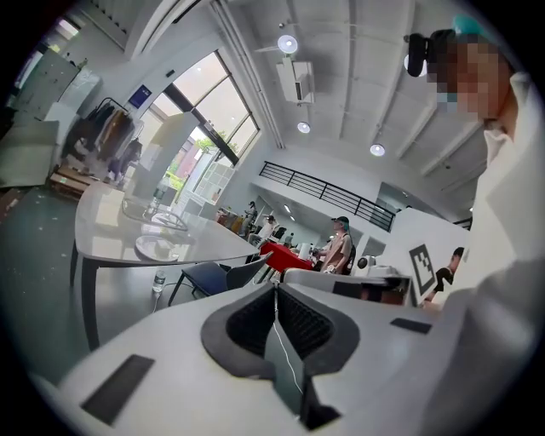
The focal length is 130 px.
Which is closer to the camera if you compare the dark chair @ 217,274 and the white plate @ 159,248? white plate
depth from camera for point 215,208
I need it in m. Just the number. 3.26
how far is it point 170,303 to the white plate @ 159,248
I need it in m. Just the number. 0.87
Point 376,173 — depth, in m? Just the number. 4.49
